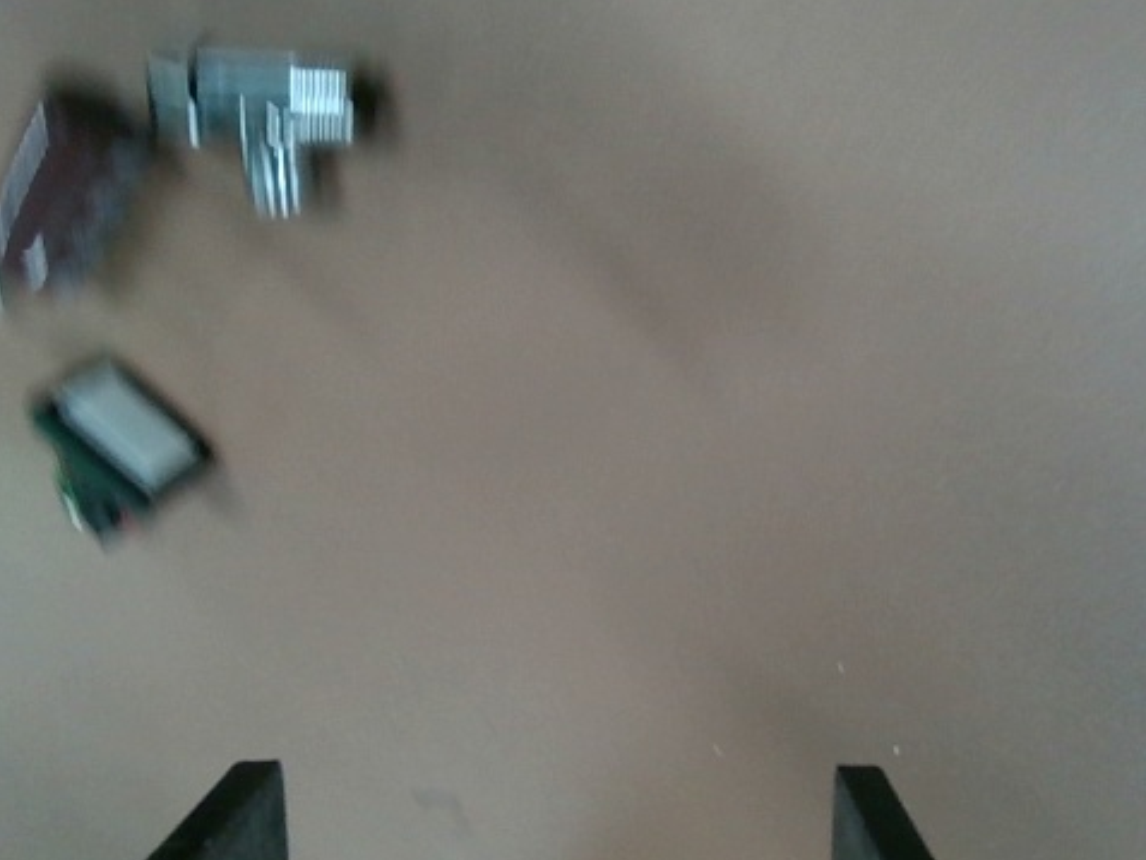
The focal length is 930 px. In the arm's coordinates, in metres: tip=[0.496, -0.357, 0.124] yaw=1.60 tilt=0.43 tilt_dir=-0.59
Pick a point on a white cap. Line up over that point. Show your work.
White cap: at (118, 440)
Where the gripper would land: (693, 494)
Gap right in the image ~ -0.185 m
Gap up in the image ~ 0.008 m
Image right, in the arm's axes = (cos(yaw), sin(yaw)) = (cos(1.60), sin(1.60)) = (-0.029, 1.000)
Image up, in the arm's axes = (-sin(yaw), cos(yaw)) = (-1.000, -0.029)
Move = gap right * image right + gap up * image up = -0.185 * (-0.029, 1.000) + 0.008 * (-1.000, -0.029) = (-0.003, -0.185) m
Goal = tip + move = (0.496, -0.357) + (-0.003, -0.185) = (0.493, -0.542) m
Distance to move = sqrt((-0.003)**2 + (-0.185)**2) = 0.185 m
Lined up already (within 0.02 m)? 0.185 >= 0.02, so no
